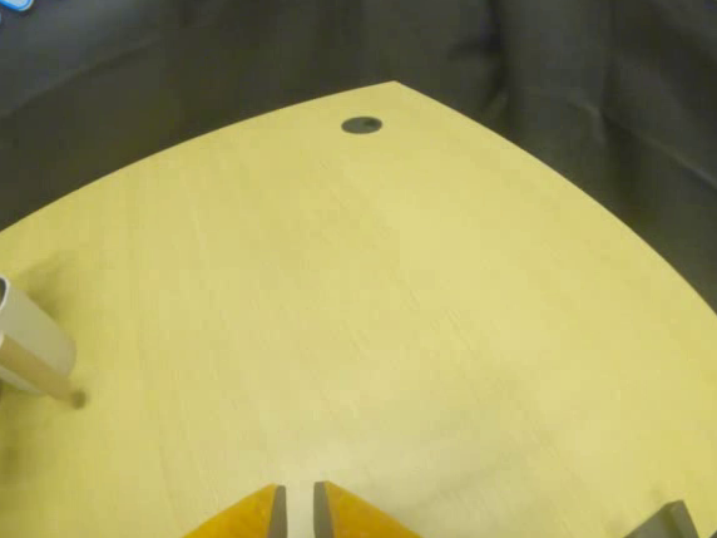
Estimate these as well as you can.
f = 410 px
Query: Point to the table, then give the depth in millimeters.
Result: (375, 325), 293 millimetres
